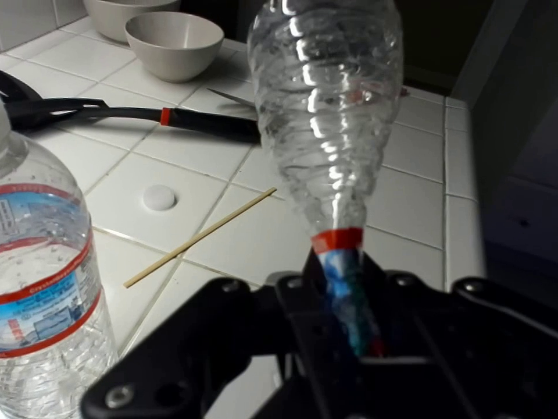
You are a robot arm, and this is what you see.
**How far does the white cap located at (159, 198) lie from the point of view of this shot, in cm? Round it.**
41 cm

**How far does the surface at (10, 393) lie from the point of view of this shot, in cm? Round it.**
19 cm

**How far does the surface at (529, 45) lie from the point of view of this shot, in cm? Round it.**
146 cm

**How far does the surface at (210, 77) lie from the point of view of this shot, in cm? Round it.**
63 cm

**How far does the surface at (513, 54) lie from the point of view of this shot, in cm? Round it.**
157 cm

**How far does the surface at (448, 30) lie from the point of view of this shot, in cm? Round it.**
238 cm

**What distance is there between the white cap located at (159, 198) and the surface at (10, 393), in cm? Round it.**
23 cm

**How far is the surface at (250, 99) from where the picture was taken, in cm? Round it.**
59 cm

